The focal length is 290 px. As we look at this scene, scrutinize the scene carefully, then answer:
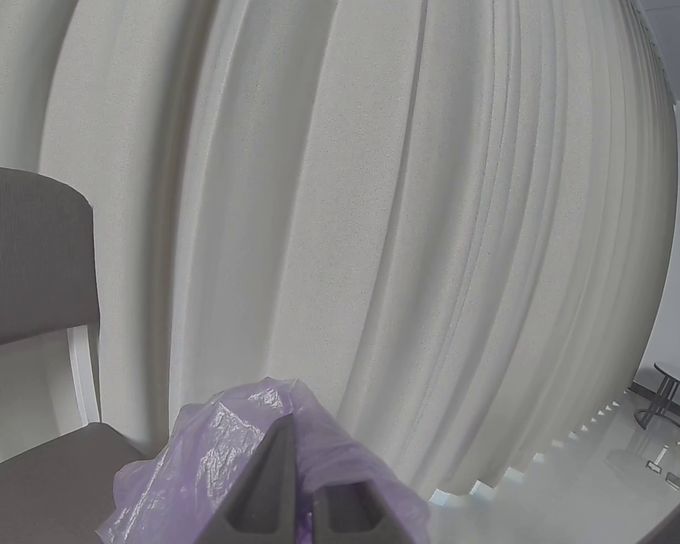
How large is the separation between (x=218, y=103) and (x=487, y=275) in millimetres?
490

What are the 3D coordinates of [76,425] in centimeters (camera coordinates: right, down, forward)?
(-42.8, 26.4, 32.1)

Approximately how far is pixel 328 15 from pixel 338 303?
449mm

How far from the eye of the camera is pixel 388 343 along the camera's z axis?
48.9cm

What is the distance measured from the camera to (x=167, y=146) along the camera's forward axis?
0.301 m

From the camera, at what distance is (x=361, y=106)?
375 millimetres

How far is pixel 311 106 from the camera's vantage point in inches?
15.19

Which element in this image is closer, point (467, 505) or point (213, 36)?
point (213, 36)

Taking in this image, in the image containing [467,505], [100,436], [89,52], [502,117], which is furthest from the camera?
[467,505]

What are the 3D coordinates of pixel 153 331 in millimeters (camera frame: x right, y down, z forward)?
(-247, 82, 332)

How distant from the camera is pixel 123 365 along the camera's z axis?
1.068 feet

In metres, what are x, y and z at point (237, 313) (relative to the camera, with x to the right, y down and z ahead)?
(-0.140, 0.058, 0.379)

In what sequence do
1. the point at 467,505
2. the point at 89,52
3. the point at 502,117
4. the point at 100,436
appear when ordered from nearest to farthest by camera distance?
1. the point at 89,52
2. the point at 100,436
3. the point at 502,117
4. the point at 467,505

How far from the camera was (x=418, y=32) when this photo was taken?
1.129 feet

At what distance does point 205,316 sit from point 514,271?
591mm

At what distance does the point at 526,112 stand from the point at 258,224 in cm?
55.1

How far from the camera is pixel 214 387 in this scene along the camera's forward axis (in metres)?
0.384

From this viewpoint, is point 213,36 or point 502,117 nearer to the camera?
point 213,36

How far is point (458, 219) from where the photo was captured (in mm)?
435

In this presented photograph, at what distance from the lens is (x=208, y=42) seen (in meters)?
0.285

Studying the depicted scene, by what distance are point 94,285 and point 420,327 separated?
1.636ft

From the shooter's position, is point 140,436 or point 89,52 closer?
point 89,52

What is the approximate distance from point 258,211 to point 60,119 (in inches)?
12.51
